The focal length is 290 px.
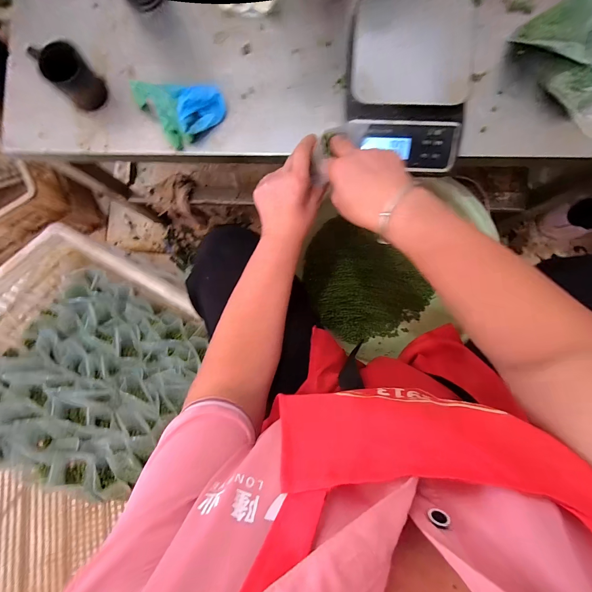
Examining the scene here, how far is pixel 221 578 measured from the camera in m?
0.147

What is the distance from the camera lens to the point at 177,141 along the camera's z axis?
0.425 meters

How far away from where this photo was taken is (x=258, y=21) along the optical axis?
43.6 cm

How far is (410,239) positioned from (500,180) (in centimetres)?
79.1

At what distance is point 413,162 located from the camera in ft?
1.306

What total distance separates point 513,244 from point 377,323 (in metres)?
0.520

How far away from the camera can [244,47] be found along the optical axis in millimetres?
432

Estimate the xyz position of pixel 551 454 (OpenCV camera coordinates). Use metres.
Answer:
(0.164, 0.102, 0.184)

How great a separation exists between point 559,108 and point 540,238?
56.4 centimetres

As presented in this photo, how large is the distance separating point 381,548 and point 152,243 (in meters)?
0.952

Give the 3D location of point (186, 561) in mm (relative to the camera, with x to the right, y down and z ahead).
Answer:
(-59, 143, 150)

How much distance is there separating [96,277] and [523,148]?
743 millimetres

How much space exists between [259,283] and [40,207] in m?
0.742

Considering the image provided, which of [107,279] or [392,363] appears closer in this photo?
[392,363]

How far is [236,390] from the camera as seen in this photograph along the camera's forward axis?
0.309m

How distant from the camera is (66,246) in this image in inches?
22.35

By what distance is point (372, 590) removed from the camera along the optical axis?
0.138 metres

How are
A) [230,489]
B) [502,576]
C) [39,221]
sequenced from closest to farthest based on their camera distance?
[502,576], [230,489], [39,221]

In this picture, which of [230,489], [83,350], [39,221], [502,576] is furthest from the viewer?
[39,221]

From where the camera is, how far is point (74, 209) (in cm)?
80.6

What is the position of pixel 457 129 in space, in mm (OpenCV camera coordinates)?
(210, -217, 382)

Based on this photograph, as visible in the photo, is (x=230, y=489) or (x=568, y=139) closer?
(x=230, y=489)
